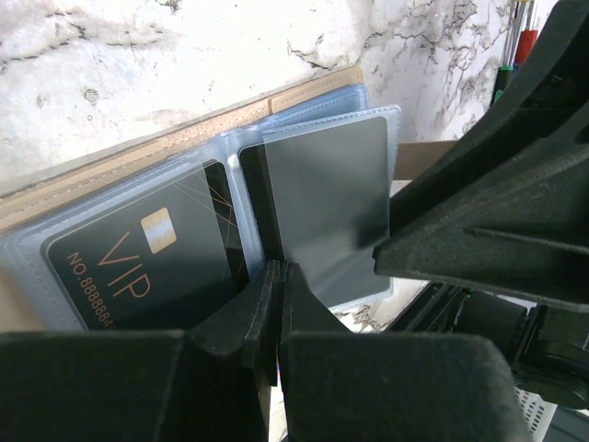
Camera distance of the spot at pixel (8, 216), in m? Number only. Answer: 0.081
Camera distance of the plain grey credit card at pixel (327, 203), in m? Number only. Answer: 0.142
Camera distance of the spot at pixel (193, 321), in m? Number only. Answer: 0.115
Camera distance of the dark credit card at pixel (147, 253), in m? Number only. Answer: 0.096
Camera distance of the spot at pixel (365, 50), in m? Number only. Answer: 0.166
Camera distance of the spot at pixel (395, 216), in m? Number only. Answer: 0.158
